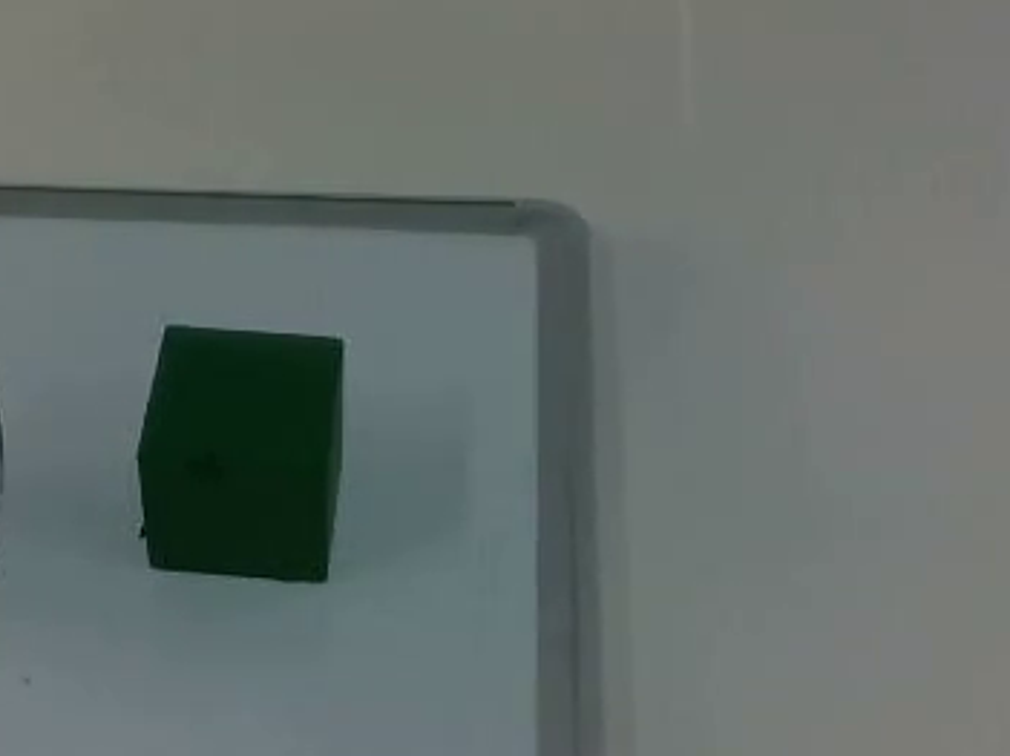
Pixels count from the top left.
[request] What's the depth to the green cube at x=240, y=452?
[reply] around 45 centimetres
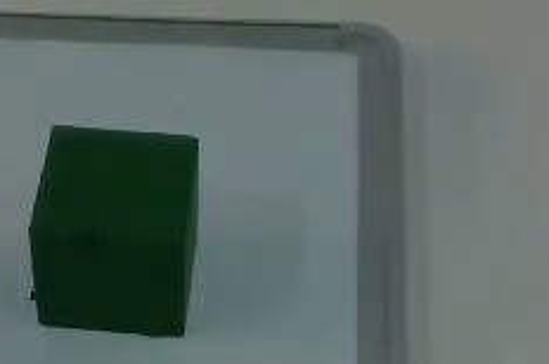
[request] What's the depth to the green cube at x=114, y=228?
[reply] around 45 centimetres
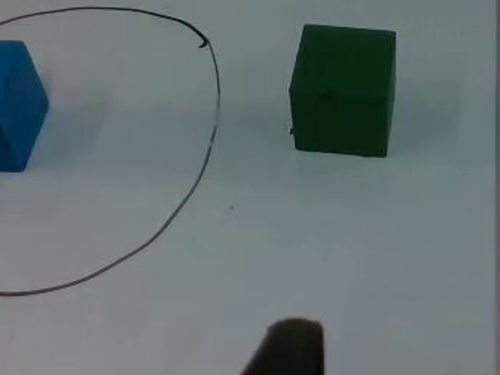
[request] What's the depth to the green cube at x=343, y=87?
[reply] around 45 centimetres
